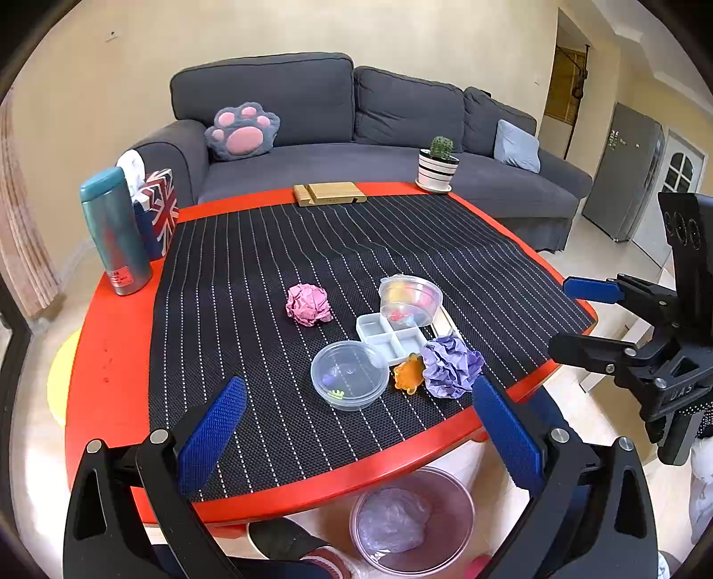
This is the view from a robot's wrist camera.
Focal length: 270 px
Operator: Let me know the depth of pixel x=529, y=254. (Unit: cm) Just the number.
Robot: 43.6
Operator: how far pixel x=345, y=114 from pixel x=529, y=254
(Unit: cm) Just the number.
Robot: 103.5
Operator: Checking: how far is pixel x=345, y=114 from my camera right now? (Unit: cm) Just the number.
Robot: 102.8
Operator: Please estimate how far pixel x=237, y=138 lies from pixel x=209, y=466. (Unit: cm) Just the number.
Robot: 102.1
